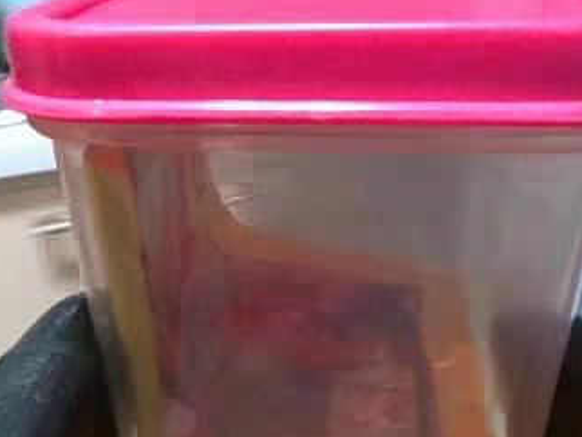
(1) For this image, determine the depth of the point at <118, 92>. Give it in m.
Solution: about 0.064 m
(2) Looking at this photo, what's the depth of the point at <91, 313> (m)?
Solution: about 0.080 m
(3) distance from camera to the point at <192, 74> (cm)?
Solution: about 6.2 cm
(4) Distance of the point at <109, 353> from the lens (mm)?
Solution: about 82 mm
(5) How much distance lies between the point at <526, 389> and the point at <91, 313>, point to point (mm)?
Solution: about 48 mm
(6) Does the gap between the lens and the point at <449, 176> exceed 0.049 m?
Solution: yes
